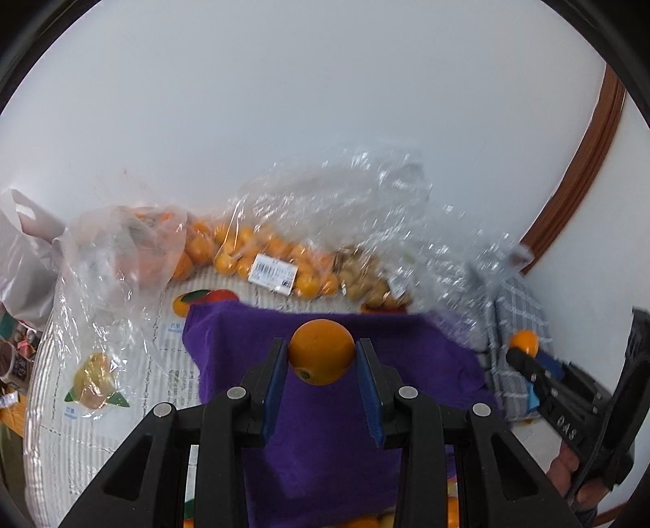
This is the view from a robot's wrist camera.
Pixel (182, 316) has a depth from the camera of 25 centimeters.
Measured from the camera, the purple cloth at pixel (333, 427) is 21 centimeters away.
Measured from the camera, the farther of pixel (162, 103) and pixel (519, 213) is pixel (519, 213).
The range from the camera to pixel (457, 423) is 6 centimeters.
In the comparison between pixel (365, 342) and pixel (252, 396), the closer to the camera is pixel (252, 396).
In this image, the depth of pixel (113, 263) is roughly 20 centimeters.
